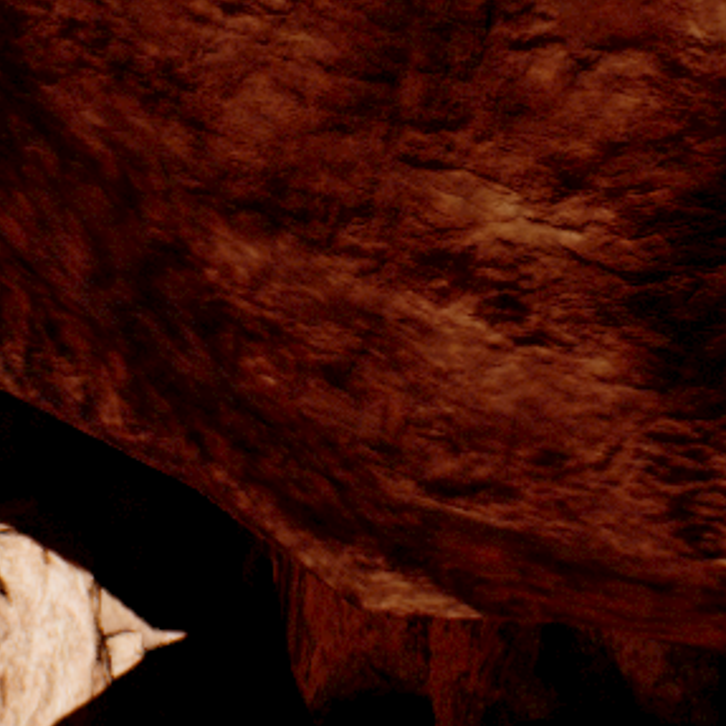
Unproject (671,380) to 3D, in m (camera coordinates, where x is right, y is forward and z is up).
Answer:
(0.64, 1.67, -0.03)

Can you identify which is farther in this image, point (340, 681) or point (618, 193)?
point (340, 681)

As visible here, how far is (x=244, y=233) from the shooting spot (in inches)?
71.4

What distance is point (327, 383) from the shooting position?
218cm

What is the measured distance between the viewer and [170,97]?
61.5 inches

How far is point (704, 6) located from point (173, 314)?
1.70 meters

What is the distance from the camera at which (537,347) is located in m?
1.72

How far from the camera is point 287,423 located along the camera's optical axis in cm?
259

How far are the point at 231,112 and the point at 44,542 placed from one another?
10.6 meters

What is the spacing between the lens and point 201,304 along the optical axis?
2.18 metres

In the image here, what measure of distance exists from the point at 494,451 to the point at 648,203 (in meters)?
0.90

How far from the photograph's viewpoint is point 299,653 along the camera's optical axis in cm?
1161

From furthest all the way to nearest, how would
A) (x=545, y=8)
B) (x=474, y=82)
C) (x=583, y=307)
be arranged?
1. (x=583, y=307)
2. (x=474, y=82)
3. (x=545, y=8)

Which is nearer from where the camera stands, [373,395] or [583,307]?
[583,307]

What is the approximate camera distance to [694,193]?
130cm

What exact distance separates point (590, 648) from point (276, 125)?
8.70 m

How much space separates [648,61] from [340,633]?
10688mm

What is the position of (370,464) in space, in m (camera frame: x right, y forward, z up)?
(0.03, 2.42, -0.27)

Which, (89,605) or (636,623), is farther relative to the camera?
(89,605)

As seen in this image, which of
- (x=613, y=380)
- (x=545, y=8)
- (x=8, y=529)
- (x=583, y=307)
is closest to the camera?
(x=545, y=8)

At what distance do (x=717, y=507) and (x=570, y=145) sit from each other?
3.50ft

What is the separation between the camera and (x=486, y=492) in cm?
227

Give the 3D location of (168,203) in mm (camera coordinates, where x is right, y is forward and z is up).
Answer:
(-448, 1866, 378)
